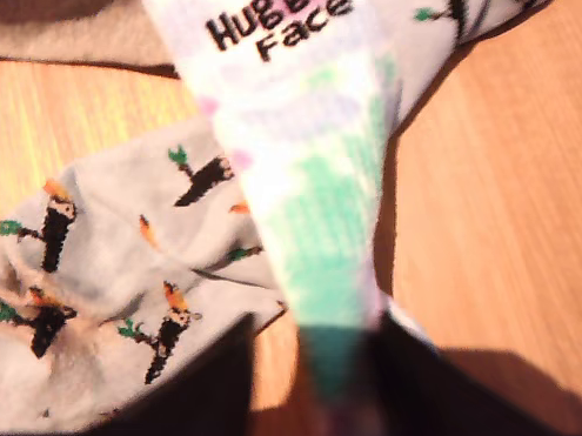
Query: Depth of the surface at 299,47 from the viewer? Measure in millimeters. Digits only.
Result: 157
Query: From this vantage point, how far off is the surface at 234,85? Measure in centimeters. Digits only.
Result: 15.9
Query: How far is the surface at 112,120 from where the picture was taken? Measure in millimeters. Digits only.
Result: 193
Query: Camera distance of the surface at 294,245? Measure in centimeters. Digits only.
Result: 12.3
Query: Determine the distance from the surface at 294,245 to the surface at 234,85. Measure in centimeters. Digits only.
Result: 6.1
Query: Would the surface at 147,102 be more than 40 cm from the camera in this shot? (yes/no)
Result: no
